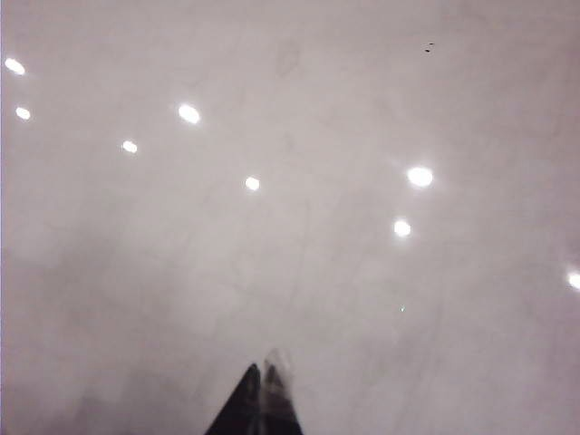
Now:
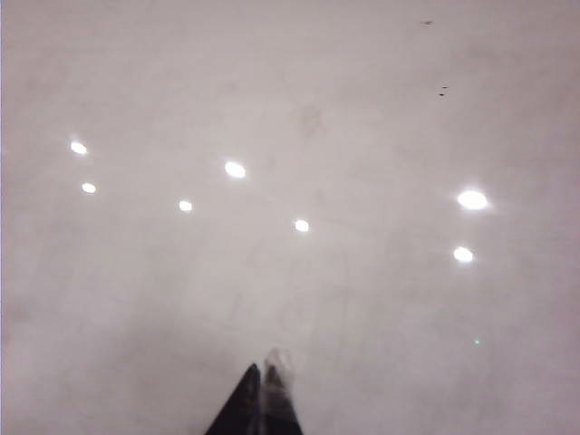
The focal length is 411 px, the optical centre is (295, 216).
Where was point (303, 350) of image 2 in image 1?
[253, 297]
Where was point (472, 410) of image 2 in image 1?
[414, 366]
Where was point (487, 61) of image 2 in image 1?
[474, 22]
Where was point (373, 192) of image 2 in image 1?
[344, 144]
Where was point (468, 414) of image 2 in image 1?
[410, 369]
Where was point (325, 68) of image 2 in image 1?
[308, 3]
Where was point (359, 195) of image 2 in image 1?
[328, 145]
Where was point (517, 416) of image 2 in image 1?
[455, 374]
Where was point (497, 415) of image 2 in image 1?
[437, 372]
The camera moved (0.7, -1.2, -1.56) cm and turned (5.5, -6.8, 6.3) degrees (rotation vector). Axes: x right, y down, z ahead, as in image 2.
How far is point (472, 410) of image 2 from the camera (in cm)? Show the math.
Match in image 1: (414, 366)
Lens distortion: small
With the camera's turn undone = (414, 366) rotated by (-5.5, 6.8, -6.3) degrees = (495, 402)
Parallax in x = 495 - 472 = 23 px
Pixels from centre = 495 - 295 = 200 px
Depth = (focal length * move right - pixels from centre * move ahead) / parallax = (411 * 0.7 - 200 * (-1.56)) / 23 = (287.7 - (-312)) / 23 = 599.7 / 23 = 26.1 cm
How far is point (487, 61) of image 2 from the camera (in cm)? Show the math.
Match in image 1: (474, 22)
Lens distortion: small
With the camera's turn undone = (474, 22) rotated by (-5.5, 6.8, -6.3) degrees = (505, 38)
Parallax in y = 38 - 61 = -23 px
Pixels from centre = 38 - 216 = -178 px
Depth = (focal length * move down - pixels from centre * move ahead) / parallax = (411 * (-1.2) - (-178) * (-1.56)) / (-23) = (-493.2 - 277.68) / (-23) = -770.88 / (-23) = 33.5 cm
